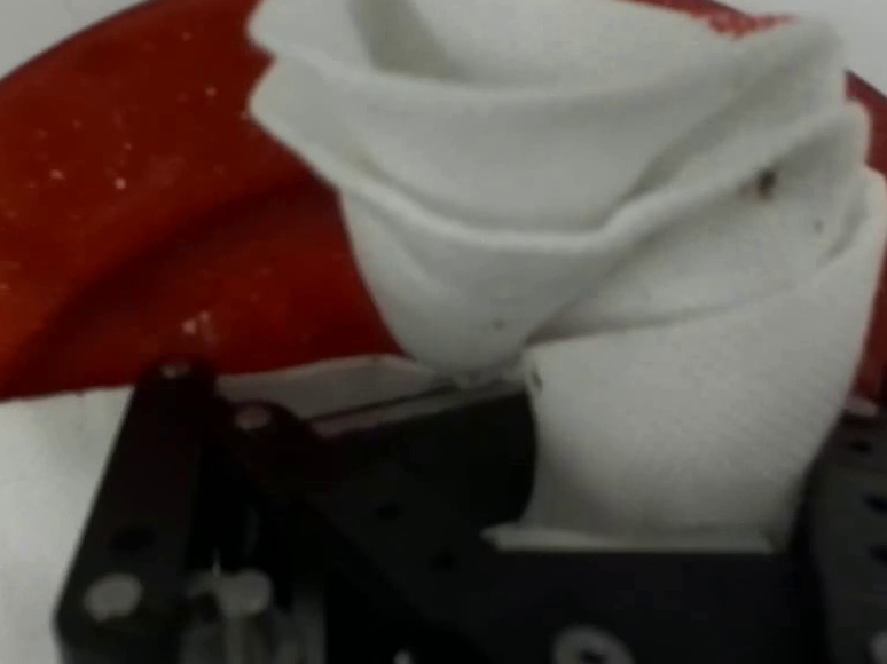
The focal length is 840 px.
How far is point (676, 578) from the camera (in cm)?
8.7
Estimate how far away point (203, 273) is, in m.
0.15
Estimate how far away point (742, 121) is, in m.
0.12
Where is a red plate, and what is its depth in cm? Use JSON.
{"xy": [97, 232], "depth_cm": 14.3}
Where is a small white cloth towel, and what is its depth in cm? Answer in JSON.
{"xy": [586, 156], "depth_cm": 12.0}
